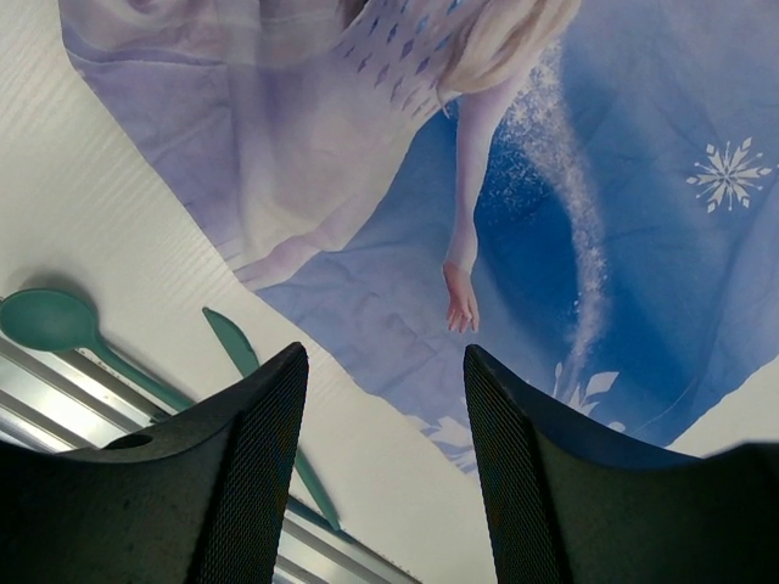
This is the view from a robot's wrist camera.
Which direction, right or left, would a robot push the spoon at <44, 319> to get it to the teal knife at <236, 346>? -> right
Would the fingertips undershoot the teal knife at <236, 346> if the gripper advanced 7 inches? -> No.
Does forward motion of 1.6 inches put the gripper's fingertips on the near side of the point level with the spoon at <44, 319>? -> Yes.
